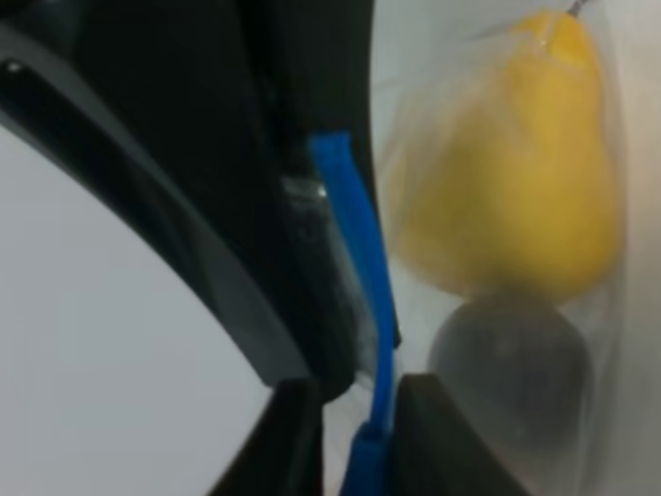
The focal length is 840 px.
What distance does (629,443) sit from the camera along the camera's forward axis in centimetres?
21.0

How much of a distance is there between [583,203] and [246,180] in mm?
116

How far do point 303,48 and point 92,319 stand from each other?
340 mm

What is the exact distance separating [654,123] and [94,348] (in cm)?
29.0

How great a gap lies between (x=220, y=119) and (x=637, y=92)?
0.501 ft

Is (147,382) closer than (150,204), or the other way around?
(150,204)

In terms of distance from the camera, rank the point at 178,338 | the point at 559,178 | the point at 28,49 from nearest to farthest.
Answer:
1. the point at 28,49
2. the point at 559,178
3. the point at 178,338

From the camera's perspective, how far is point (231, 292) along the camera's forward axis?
0.332 feet

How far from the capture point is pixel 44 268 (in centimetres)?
40.3

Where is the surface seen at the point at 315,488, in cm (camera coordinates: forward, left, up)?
(10.5, 0.2, -2.9)

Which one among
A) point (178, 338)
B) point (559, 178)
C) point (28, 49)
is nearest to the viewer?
point (28, 49)

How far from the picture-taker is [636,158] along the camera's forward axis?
21.0 centimetres

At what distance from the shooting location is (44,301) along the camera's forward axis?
40.4 centimetres

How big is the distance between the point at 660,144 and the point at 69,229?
0.284 m

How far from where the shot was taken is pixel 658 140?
8.06 inches

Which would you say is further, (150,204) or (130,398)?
(130,398)

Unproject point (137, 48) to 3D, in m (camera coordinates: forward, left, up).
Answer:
(0.080, 0.018, 0.019)

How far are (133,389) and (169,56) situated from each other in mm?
353

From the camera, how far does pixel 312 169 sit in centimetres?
9.5

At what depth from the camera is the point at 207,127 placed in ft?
0.286

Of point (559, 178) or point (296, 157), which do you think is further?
point (559, 178)

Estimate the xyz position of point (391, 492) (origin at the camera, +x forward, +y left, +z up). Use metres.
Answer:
(0.115, -0.008, -0.033)

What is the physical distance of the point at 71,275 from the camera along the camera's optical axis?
15.93 inches
